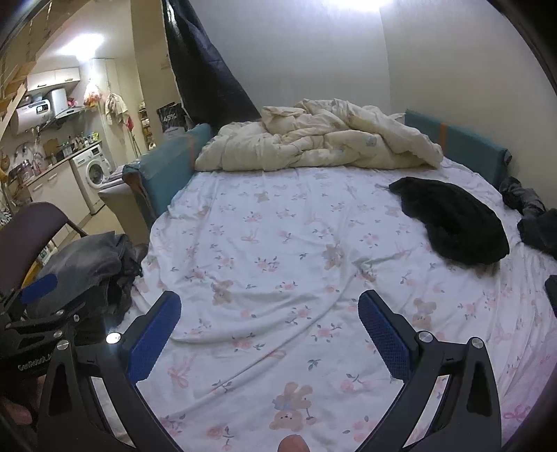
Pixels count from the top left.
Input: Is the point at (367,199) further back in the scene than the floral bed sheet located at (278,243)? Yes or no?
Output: Yes
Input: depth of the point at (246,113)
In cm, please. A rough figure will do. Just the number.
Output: 125
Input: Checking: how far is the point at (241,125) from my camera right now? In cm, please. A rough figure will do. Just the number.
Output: 114
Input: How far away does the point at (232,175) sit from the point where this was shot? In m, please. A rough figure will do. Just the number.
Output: 0.89
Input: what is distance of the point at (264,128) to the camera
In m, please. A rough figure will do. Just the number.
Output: 0.97
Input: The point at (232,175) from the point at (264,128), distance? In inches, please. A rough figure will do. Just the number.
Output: 12
